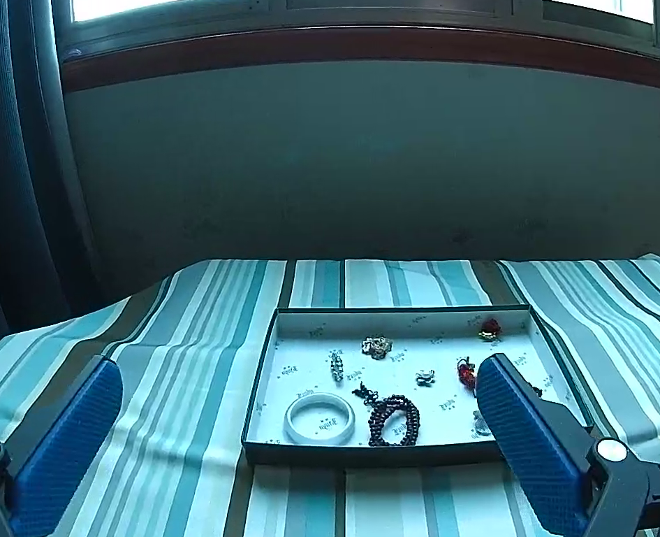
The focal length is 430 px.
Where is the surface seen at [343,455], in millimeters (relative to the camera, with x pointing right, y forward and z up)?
(13, 348, -162)

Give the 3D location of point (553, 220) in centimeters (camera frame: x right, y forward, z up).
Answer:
(54.6, 93.9, 10.8)

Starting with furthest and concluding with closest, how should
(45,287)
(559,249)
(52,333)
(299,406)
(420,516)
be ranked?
(559,249)
(45,287)
(52,333)
(299,406)
(420,516)

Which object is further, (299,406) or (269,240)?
(269,240)

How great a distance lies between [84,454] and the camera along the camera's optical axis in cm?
8.4

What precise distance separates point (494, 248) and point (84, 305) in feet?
3.297

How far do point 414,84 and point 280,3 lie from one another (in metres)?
0.346

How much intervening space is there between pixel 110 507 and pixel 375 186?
775 millimetres

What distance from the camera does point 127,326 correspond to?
1.977ft

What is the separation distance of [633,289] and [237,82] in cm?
85.6

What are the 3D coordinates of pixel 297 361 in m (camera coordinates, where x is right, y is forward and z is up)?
(-0.037, 0.495, -0.110)

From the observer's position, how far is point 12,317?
2.488ft

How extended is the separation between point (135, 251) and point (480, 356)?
2.766 ft

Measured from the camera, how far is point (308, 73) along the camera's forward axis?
790 mm

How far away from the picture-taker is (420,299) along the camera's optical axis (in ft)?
1.996

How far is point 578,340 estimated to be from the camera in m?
0.500

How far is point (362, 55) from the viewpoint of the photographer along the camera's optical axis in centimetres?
77.0

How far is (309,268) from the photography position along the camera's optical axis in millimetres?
721

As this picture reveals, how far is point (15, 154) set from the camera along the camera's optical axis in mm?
644

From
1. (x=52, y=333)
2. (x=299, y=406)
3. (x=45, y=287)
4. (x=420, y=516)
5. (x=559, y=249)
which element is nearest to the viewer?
(x=420, y=516)

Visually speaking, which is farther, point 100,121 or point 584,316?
point 100,121

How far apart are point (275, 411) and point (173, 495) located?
13.9 centimetres

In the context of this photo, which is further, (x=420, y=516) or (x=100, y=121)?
(x=100, y=121)
